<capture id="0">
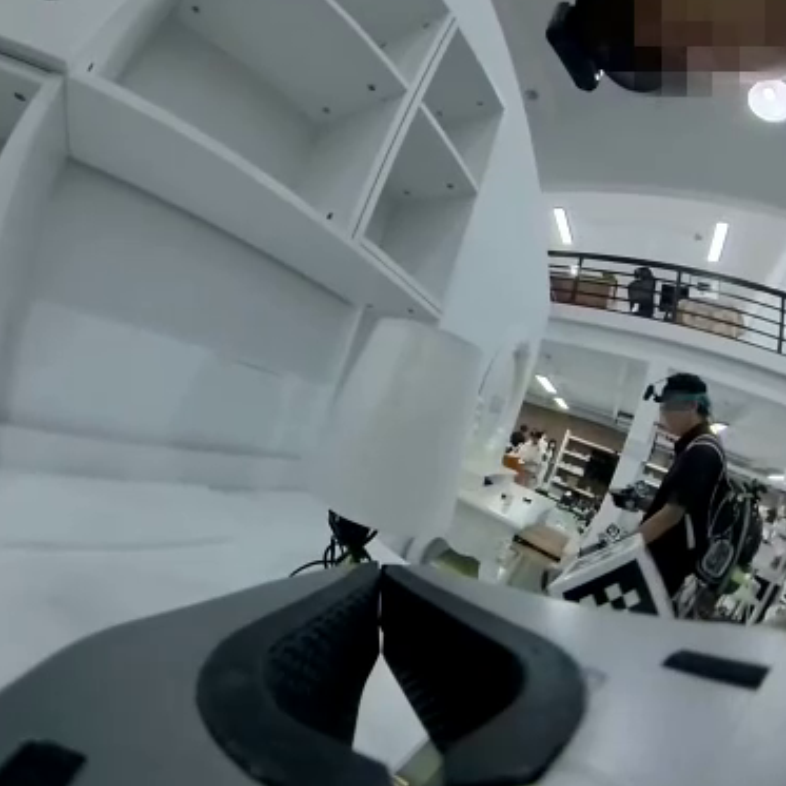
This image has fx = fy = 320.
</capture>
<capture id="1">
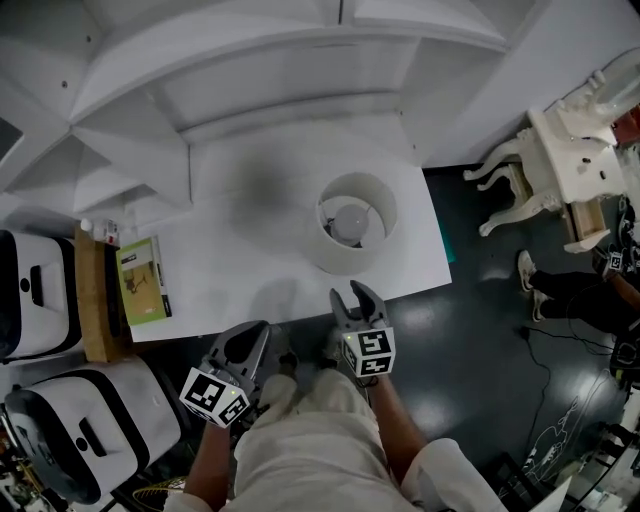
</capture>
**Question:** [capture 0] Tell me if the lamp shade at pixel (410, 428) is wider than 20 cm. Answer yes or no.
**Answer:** No.

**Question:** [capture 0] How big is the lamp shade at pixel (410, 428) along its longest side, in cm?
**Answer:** 17.2 cm.

